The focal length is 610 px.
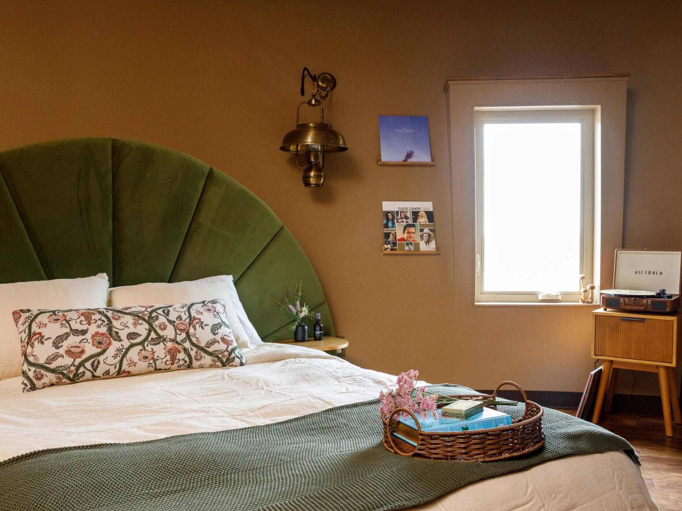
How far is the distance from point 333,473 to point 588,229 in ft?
10.1

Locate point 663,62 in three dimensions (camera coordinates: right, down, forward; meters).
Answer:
(1.95, -1.17, 3.81)

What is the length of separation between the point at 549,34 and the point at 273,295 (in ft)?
7.70

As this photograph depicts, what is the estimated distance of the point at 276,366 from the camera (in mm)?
2573

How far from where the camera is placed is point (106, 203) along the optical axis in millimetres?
3069

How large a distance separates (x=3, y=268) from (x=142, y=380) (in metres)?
1.04

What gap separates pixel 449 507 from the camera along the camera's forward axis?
4.24 feet

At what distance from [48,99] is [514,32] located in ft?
9.09

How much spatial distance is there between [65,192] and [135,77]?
834mm

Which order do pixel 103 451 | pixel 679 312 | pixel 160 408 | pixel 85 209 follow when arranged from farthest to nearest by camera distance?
pixel 679 312, pixel 85 209, pixel 160 408, pixel 103 451

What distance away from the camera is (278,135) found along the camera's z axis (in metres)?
3.69

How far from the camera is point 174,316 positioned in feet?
8.29

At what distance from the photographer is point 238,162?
142 inches

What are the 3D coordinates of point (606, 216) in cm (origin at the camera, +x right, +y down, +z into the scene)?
(159, -23, 377)

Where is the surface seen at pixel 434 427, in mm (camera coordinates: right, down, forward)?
(232, 429, 1542)

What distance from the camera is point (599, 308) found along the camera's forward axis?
12.1ft

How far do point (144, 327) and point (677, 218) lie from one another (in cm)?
319

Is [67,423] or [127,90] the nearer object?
[67,423]

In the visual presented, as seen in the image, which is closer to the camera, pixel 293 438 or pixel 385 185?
pixel 293 438

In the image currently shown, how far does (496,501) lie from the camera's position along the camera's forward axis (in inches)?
52.9

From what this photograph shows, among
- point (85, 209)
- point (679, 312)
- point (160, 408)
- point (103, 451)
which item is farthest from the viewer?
point (679, 312)

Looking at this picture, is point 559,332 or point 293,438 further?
point 559,332

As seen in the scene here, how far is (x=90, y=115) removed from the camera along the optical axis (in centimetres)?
330
